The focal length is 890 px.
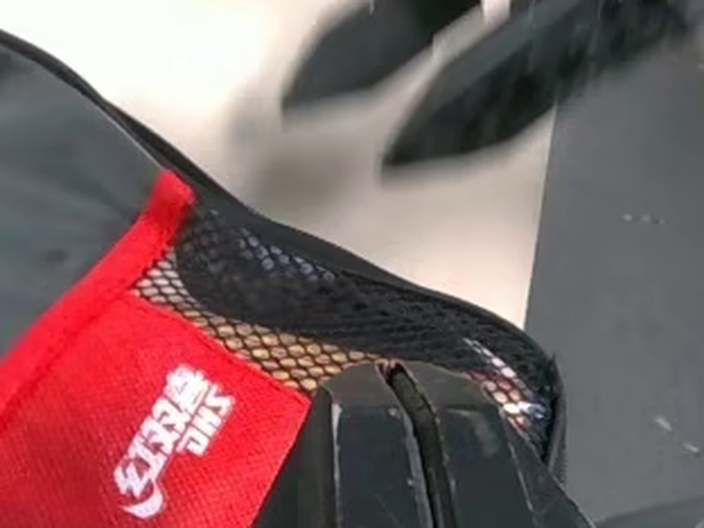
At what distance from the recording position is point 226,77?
0.316 meters

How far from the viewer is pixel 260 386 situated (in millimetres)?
211

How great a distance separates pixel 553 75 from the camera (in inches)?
7.95

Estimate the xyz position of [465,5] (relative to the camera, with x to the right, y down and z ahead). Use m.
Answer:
(0.033, -0.076, 0.269)

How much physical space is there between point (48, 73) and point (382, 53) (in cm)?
9.7

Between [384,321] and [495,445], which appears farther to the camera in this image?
[384,321]

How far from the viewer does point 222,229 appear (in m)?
0.238

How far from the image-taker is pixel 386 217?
0.288m

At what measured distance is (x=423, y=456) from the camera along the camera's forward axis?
0.238 ft

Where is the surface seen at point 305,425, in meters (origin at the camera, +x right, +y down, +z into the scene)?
(-0.004, 0.015, 0.079)

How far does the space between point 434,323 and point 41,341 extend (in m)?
0.097

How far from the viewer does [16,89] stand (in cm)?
24.9

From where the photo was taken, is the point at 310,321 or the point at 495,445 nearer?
the point at 495,445

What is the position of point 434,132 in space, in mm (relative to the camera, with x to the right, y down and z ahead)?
(18, -29, 200)

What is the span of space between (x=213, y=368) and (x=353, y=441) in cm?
14.3

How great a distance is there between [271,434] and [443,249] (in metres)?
0.105

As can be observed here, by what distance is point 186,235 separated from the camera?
0.236 meters

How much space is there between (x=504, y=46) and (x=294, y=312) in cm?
8.2

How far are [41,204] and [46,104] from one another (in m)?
0.032

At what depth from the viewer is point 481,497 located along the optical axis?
68mm
